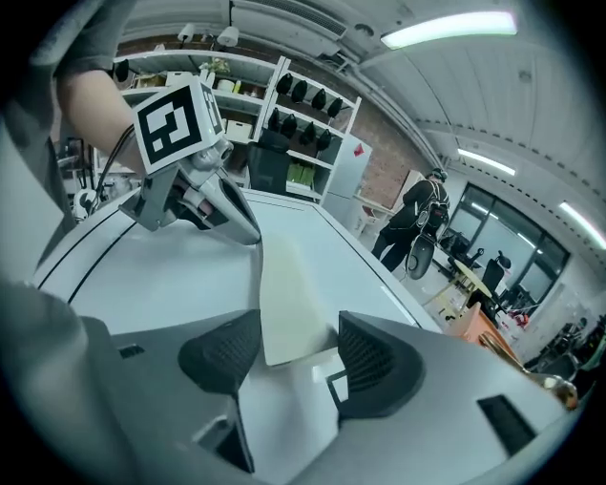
**Question:** Tell me whether point (418, 320) is closer to the camera than point (428, 281).
**Answer:** Yes.

**Question:** Tell me whether point (350, 242) is closer to the camera than point (321, 158).
**Answer:** Yes.

**Question:** Tell me whether point (198, 319) is closer to the camera than point (256, 148).
**Answer:** Yes.

**Question:** Point (330, 135) is how far from the camera in inches? Just the number.
**Answer:** 56.3

**Question:** What's the length of the vector from point (428, 281) to point (256, 148) in inches? Just the number.
**Answer:** 136.2

